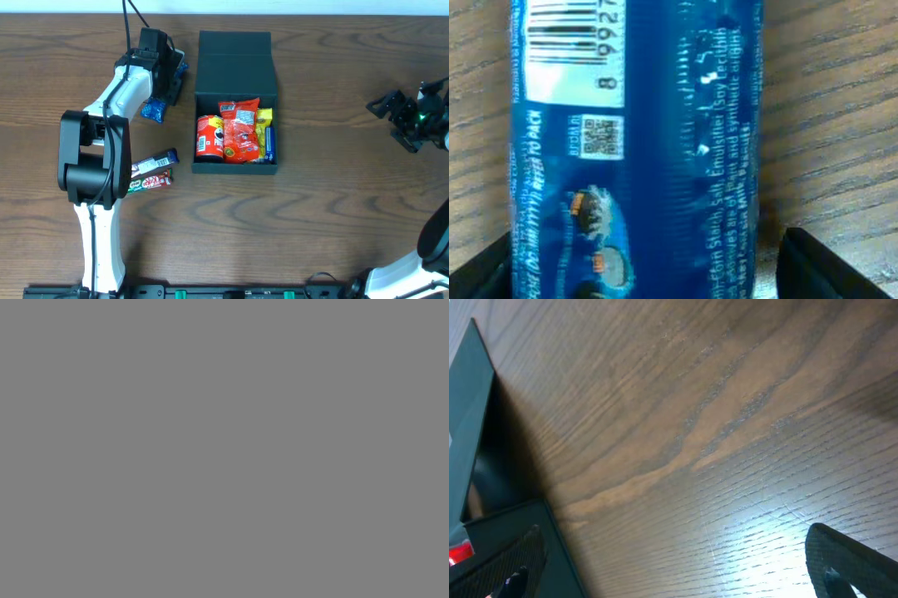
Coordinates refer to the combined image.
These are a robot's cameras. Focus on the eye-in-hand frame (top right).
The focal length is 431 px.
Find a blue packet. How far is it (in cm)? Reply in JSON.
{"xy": [640, 125], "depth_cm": 5.9}
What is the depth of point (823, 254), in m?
0.078
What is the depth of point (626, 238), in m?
0.061
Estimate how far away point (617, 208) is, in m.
0.060
